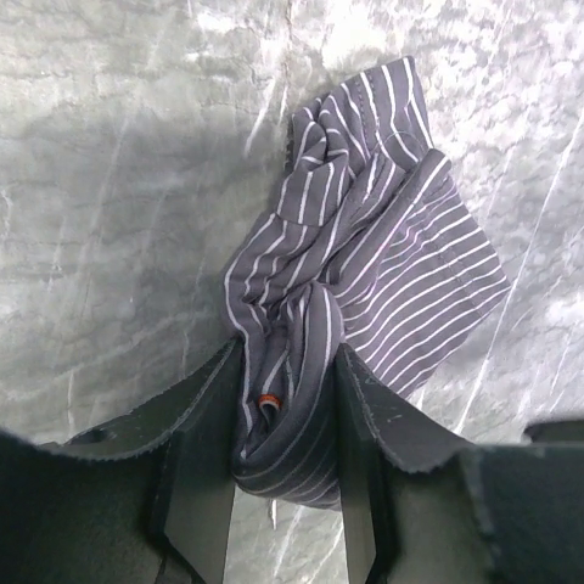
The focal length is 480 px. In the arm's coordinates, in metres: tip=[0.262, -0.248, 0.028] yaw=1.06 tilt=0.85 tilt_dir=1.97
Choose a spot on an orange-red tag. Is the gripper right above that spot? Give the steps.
Orange-red tag: at (270, 400)
Going straight down, the gripper lands at: (290, 351)
Error right in the image: about -0.015 m
Error up in the image: about -0.007 m
Image right, in the arm's axes = (cos(yaw), sin(yaw)) = (cos(1.06), sin(1.06)) = (0.489, 0.872)
Image up, in the arm's axes = (-sin(yaw), cos(yaw)) = (-0.872, 0.489)
Move = error right * image right + error up * image up = -0.015 * (0.489, 0.872) + (-0.007) * (-0.872, 0.489) = (-0.001, -0.017) m
New position = tip + move = (0.262, -0.248) + (-0.001, -0.017) = (0.261, -0.265) m
Length of the move = sqrt((-0.001)^2 + (-0.017)^2) = 0.017 m
Lined up (within 0.02 m)? 0.017 < 0.02, so yes
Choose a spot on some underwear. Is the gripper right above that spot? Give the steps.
Underwear: at (360, 280)
Going straight down, the gripper lands at: (290, 351)
Error right in the image: about 0.023 m
Error up in the image: about 0.021 m
Image right, in the arm's axes = (cos(yaw), sin(yaw)) = (cos(1.06), sin(1.06)) = (0.489, 0.872)
Image up, in the arm's axes = (-sin(yaw), cos(yaw)) = (-0.872, 0.489)
Move = error right * image right + error up * image up = 0.023 * (0.489, 0.872) + 0.021 * (-0.872, 0.489) = (-0.007, 0.030) m
New position = tip + move = (0.262, -0.248) + (-0.007, 0.030) = (0.255, -0.218) m
Length of the move = sqrt((-0.007)^2 + 0.030^2) = 0.031 m
Lined up (within 0.02 m)? 0.031 >= 0.02, so no
